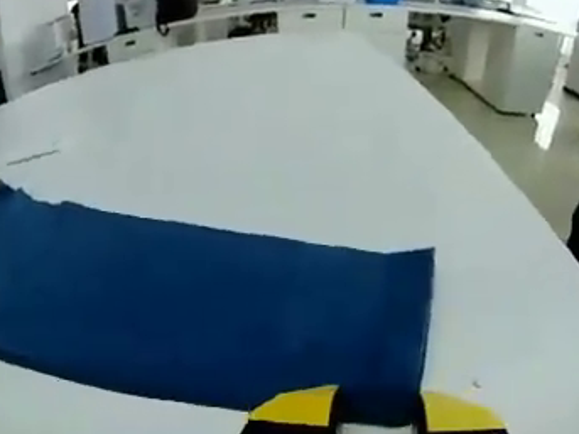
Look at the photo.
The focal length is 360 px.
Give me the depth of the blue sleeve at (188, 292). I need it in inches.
About 6.5 inches from the camera.
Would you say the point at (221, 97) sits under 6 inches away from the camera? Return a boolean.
false
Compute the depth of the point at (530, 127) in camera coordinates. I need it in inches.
The point at (530, 127) sits about 80.4 inches away.
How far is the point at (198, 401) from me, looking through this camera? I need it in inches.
Roughly 4.9 inches from the viewpoint.
